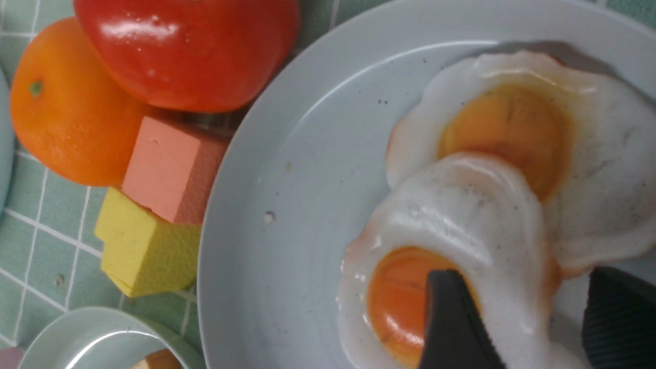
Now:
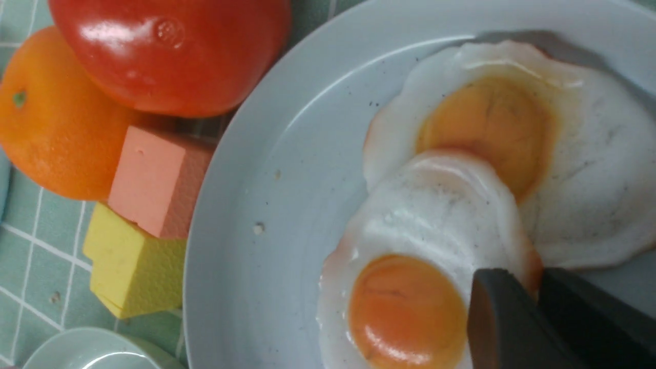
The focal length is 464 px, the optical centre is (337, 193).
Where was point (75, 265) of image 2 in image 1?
[79, 249]
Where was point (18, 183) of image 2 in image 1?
[20, 168]
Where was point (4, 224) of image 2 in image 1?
[7, 210]
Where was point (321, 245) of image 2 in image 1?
[327, 234]
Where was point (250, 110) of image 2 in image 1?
[263, 105]
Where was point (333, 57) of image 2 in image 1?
[344, 58]
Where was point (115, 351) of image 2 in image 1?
[120, 330]
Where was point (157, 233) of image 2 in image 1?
[171, 219]
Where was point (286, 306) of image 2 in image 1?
[293, 291]
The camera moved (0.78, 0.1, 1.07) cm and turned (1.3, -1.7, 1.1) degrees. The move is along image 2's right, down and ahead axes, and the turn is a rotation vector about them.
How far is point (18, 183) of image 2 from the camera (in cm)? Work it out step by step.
Same point in image 1: (20, 168)
Lens distortion: small
With the camera's turn undone = (20, 168) rotated by (-1.3, 1.7, -1.1) degrees = (40, 185)
Disparity in x = 40 - 18 = 22 px
Pixels from centre = 40 - 337 = -297 px
Depth = (focal length * move right - pixels from centre * move ahead) / disparity = (464 * 0.78 - (-297) * 1.07) / 22 = (361.92 - (-317.79)) / 22 = 679.71 / 22 = 30.9 cm
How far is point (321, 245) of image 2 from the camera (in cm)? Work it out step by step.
Same point in image 1: (327, 234)
Lens distortion: small
With the camera's turn undone = (327, 234) rotated by (-1.3, 1.7, -1.1) degrees = (342, 245)
Disparity in x = 342 - 321 = 21 px
Pixels from centre = 342 - 337 = 5 px
Depth = (focal length * move right - pixels from centre * move ahead) / disparity = (464 * 0.78 - 5 * 1.07) / 21 = (361.92 - 5.35) / 21 = 356.57 / 21 = 17.0 cm
